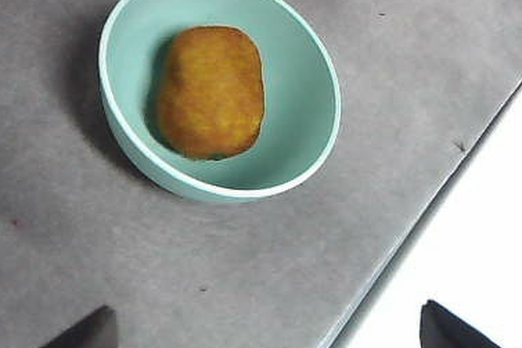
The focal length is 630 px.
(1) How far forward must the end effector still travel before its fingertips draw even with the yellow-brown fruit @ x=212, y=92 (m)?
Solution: 0.194 m
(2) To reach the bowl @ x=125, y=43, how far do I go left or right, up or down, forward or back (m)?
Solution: 0.072 m left, then 0.021 m up, then 0.203 m forward
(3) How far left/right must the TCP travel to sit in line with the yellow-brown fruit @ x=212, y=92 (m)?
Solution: 0.029 m left
